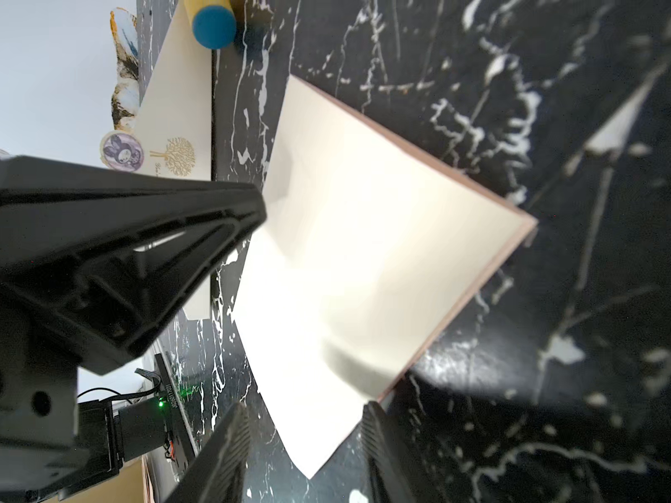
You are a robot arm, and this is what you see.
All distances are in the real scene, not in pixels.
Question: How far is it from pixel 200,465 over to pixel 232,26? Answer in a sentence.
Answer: The segment joining pixel 200,465 and pixel 232,26 has a length of 193 mm.

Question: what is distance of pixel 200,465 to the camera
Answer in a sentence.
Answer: The camera sees pixel 200,465 at a depth of 63 mm.

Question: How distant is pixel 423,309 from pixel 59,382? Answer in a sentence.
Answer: distance from pixel 59,382 to pixel 423,309 is roughly 114 mm

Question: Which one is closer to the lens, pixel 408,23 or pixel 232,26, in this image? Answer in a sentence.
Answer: Of pixel 408,23 and pixel 232,26, the lower depth value goes to pixel 408,23.

